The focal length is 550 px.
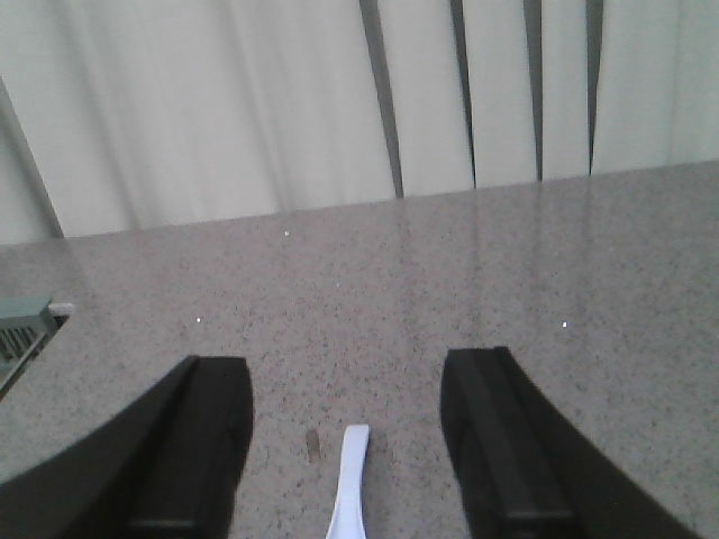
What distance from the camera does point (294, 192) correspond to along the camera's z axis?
30.38 inches

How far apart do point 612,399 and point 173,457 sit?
388mm

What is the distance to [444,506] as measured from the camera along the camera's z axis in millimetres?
346

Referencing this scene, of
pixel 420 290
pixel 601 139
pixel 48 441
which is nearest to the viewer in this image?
pixel 48 441

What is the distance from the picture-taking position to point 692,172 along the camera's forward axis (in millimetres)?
668

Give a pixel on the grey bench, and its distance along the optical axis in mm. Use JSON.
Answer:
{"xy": [448, 281], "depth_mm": 552}

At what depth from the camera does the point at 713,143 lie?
2.245ft

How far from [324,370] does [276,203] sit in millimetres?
348

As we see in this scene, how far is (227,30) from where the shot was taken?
2.234ft

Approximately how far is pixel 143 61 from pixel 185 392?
0.688 metres

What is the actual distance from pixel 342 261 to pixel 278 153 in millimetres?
213

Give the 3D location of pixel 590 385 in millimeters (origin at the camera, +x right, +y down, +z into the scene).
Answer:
(179, 102, 409)

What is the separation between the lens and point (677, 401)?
1.261 feet

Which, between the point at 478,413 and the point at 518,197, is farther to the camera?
the point at 518,197

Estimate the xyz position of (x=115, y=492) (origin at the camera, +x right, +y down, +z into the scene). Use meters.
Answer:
(-0.028, 0.030, 0.068)

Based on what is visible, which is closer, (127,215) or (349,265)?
(349,265)

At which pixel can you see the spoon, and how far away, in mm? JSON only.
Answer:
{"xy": [349, 477], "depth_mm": 355}

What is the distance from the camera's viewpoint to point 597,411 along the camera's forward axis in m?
0.389

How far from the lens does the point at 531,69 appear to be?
2.128ft
